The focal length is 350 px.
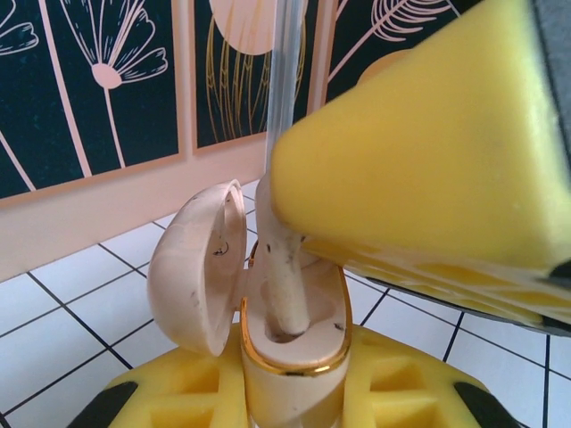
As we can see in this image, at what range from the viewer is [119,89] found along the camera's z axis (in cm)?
50.0

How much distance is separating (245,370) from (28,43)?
492 millimetres

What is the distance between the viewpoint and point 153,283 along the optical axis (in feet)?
0.20

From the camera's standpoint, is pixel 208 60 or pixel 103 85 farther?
pixel 208 60

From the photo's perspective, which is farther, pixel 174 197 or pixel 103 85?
pixel 174 197

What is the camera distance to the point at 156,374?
6.6 cm

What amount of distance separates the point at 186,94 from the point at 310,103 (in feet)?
0.92

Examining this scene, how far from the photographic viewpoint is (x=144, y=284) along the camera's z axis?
47.8cm

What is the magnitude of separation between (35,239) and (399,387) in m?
0.54

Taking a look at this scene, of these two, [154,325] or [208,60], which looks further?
[208,60]

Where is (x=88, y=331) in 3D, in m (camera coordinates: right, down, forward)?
(-0.223, 0.132, 0.399)

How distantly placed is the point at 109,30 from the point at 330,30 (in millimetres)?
412

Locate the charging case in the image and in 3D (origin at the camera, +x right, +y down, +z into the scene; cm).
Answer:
(294, 343), at (0.2, 2.3, 6.3)

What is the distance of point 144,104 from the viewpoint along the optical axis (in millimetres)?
541

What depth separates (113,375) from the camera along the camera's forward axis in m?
0.35

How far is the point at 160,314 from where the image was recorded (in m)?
0.06

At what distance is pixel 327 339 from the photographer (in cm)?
6.4

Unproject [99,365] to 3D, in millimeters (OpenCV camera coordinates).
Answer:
(-191, 155, 362)
